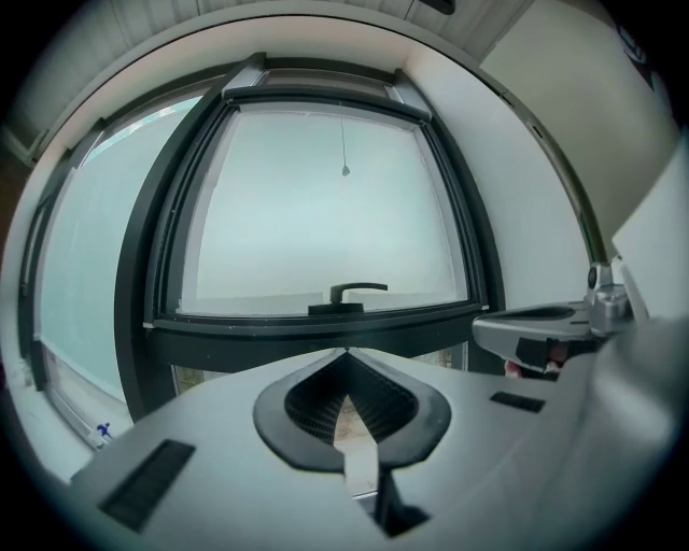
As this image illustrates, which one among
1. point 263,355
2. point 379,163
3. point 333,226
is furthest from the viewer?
point 379,163

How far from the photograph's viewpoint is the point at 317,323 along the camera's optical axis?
29.0 cm

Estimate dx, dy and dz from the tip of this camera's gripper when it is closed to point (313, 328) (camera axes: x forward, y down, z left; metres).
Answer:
(0.168, 0.046, 0.061)

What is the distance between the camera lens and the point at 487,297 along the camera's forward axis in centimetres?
36.5

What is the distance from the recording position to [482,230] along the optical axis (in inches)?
15.03

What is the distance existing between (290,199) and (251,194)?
11.1 centimetres

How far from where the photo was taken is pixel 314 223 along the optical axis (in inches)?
15.95

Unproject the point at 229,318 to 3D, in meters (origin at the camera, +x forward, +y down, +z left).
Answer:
(0.278, 0.089, 0.225)

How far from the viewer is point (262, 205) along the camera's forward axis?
0.385 meters

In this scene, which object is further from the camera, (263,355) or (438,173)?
(438,173)

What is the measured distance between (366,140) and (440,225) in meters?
0.413

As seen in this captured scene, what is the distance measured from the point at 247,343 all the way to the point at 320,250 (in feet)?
0.854

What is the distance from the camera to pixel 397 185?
483 mm

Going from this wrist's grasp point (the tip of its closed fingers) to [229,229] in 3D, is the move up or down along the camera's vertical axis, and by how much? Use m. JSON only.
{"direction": "up", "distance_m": 0.164}

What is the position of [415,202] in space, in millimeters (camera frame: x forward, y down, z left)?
(483, -231, -233)

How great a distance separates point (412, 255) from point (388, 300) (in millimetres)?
153

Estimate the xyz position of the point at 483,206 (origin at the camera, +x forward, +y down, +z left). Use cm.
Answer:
(39.6, -21.1, -44.1)

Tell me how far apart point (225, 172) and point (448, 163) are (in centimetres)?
72.7

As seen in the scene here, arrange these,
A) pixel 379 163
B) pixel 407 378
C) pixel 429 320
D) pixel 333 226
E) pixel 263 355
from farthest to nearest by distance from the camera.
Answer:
pixel 379 163, pixel 333 226, pixel 429 320, pixel 263 355, pixel 407 378

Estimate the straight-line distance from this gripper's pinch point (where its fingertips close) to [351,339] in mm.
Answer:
198

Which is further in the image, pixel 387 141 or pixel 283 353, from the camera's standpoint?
pixel 387 141

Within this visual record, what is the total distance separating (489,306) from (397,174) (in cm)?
50.3

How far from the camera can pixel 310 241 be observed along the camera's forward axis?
395 mm

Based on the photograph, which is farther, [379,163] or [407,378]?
[379,163]

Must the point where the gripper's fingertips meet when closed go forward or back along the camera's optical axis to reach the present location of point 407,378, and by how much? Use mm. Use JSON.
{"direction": "back", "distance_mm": 44}

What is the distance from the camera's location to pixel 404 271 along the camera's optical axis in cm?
42.9

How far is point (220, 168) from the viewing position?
1.232 feet
